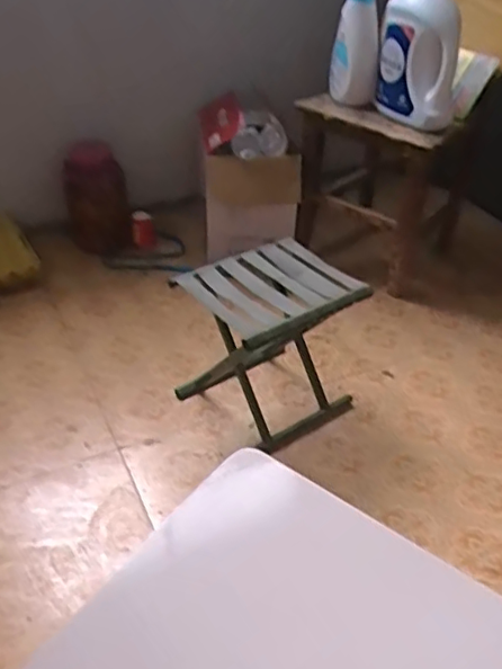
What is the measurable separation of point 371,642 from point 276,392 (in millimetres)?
738

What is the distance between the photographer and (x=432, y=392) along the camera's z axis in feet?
4.627

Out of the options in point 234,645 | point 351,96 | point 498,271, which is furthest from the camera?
point 498,271

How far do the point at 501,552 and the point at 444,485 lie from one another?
17.0cm

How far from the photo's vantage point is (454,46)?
4.278ft

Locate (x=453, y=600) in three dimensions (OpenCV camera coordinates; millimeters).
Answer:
(210, 277, 665)

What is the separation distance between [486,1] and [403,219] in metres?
0.506

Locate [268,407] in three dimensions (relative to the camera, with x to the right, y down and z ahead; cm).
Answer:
(3.7, 15.2, 135.1)

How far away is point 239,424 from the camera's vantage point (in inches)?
52.59

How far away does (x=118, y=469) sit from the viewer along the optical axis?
1249 millimetres

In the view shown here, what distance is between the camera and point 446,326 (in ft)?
5.278

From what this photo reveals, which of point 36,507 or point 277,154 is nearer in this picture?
point 36,507

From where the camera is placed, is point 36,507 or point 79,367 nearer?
point 36,507

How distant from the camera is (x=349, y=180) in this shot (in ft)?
6.111

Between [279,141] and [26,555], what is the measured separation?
109.0cm

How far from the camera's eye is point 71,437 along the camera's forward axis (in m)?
1.301

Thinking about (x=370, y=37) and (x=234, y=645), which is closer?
(x=234, y=645)

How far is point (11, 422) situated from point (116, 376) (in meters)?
0.244

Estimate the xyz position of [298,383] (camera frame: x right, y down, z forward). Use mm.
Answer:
(105, 108, 1414)

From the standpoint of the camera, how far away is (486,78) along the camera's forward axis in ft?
4.782

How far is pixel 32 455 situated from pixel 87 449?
107 mm

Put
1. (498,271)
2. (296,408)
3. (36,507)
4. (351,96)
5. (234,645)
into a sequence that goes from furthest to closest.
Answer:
(498,271) > (351,96) > (296,408) > (36,507) > (234,645)

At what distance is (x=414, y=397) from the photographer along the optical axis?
140.4 cm
